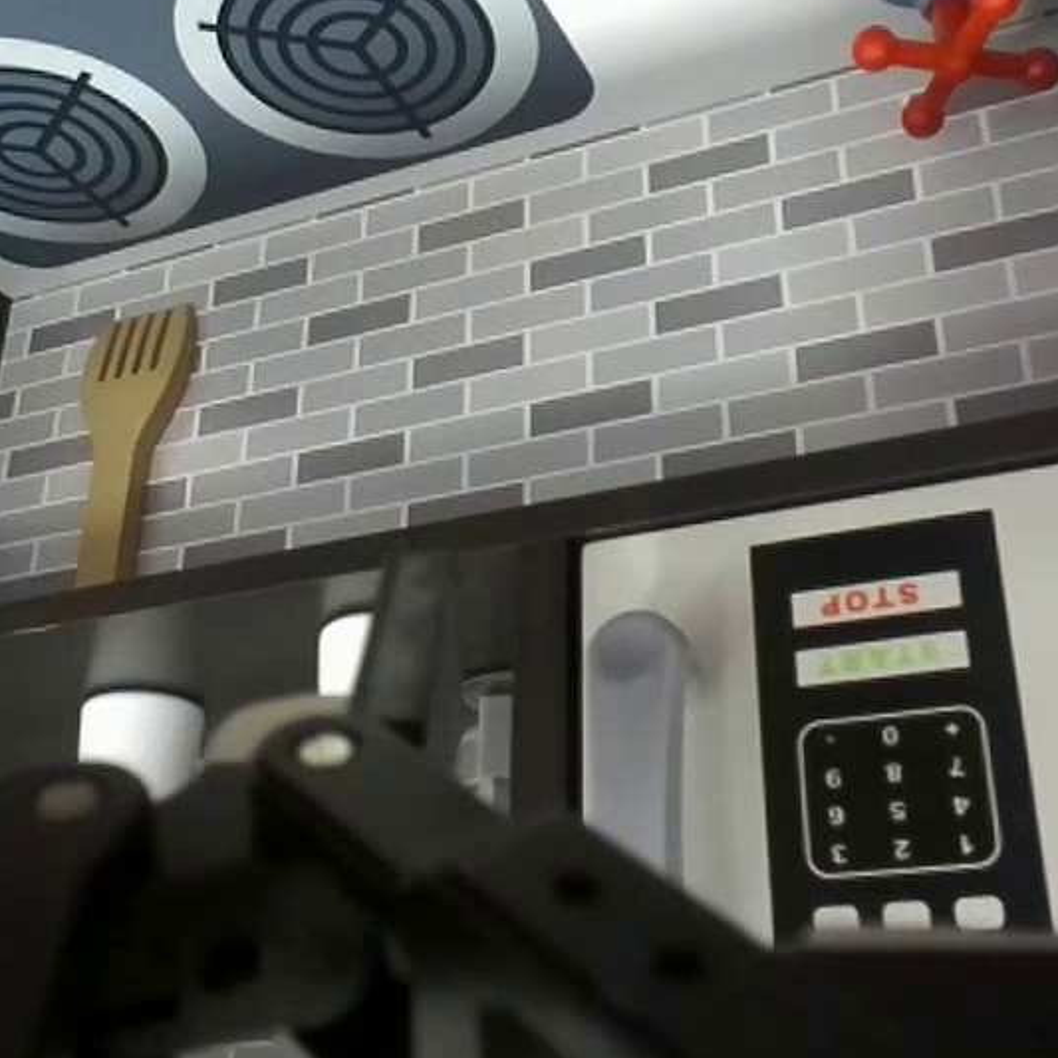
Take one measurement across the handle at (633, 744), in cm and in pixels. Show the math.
Physical size ≈ 1.8 cm
Edges: (584, 744), (683, 744)
Apparent size = 683 − 584 = 99 px
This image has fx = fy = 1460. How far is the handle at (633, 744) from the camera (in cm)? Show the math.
Depth = focal length × physical size / apparent size = 1460 × 1.8 / 99 = 26.5 cm
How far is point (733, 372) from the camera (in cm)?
45.4
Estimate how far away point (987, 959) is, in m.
0.095
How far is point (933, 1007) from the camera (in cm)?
8.5
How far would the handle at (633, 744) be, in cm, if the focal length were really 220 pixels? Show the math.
Depth = focal length × physical size / apparent size = 220 × 1.8 / 99 = 4.0 cm
